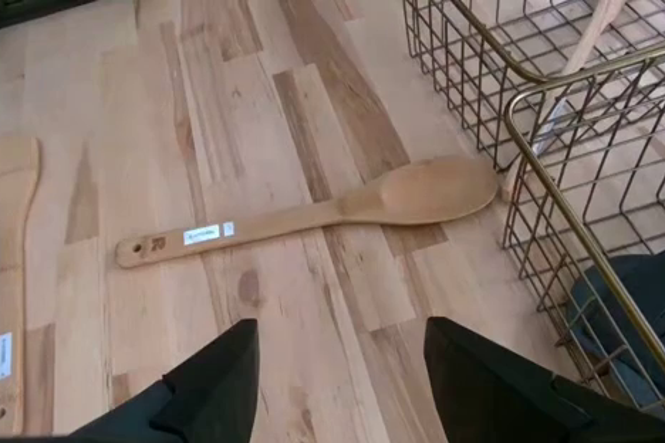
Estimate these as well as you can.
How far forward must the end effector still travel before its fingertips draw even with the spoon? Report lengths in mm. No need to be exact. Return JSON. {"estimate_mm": 260}
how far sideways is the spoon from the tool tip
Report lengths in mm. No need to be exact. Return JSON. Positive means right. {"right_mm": -6}
